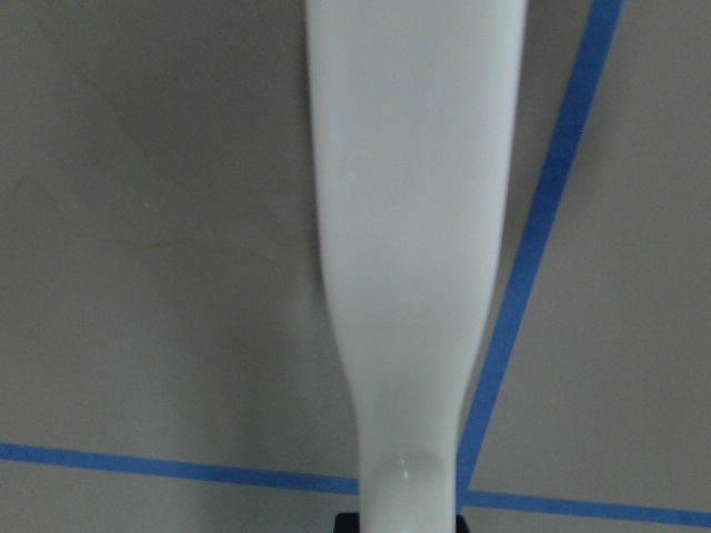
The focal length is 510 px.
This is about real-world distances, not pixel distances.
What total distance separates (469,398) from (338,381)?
2.27 inches

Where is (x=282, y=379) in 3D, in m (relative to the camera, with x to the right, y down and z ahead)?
(-0.032, 0.049, 0.219)

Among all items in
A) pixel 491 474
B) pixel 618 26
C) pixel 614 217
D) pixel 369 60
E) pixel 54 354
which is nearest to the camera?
pixel 369 60

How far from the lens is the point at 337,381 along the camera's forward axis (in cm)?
22.0

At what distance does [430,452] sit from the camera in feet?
0.513

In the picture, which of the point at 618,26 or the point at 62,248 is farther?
the point at 62,248

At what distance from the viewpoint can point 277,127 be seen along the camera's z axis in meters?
0.175

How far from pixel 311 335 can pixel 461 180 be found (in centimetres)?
9.5

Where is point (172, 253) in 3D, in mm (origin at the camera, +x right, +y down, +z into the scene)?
(-70, -4, 195)

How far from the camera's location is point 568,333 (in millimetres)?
210

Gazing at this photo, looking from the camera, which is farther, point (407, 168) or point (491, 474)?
point (491, 474)

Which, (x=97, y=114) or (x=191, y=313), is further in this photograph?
(x=191, y=313)

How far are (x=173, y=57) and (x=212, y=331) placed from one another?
4.09 inches

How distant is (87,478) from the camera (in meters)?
0.242

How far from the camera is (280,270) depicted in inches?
7.79

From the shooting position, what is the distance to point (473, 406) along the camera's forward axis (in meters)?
0.226

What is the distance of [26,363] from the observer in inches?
8.49

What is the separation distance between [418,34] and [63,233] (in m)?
0.146

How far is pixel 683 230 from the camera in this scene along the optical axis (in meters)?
0.191

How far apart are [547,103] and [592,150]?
2.4cm

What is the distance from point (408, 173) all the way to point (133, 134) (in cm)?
9.8

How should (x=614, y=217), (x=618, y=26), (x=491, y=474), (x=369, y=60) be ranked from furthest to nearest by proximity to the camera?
(x=491, y=474) > (x=614, y=217) > (x=618, y=26) > (x=369, y=60)

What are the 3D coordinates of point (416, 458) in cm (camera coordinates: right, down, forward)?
(1.8, 5.8, 15.5)
